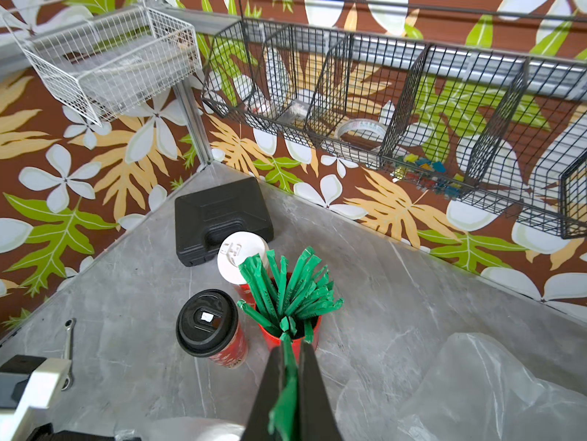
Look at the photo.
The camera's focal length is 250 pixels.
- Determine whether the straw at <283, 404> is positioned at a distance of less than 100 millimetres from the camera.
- yes
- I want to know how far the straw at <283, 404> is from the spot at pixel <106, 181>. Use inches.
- 29.6 inches
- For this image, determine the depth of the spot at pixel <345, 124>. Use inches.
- 17.1 inches
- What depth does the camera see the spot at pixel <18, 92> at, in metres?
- 0.430 metres
